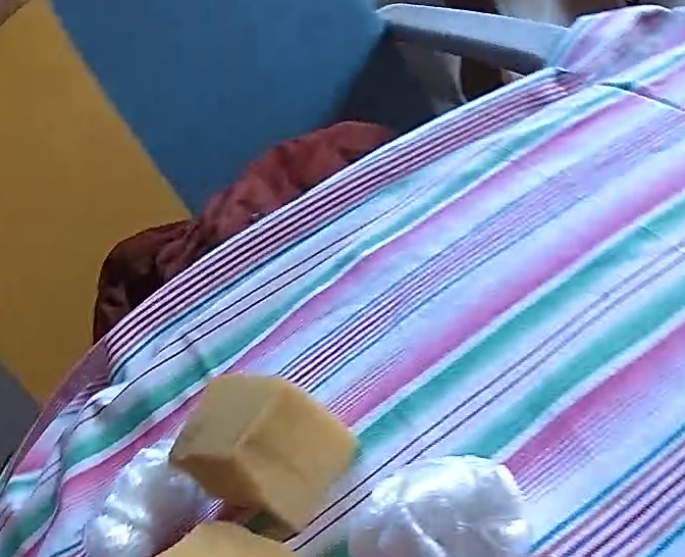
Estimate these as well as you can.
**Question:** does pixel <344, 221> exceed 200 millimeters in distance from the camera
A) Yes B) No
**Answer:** A

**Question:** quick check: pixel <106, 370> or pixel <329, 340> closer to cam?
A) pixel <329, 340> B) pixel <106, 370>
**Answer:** A

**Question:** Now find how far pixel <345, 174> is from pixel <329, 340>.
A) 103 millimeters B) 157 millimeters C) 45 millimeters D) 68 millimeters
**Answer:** B

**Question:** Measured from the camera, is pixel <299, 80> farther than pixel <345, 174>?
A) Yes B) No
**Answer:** A

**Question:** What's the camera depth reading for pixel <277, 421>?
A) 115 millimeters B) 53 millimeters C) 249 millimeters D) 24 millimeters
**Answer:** C

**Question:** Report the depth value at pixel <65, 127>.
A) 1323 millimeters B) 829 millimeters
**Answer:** B

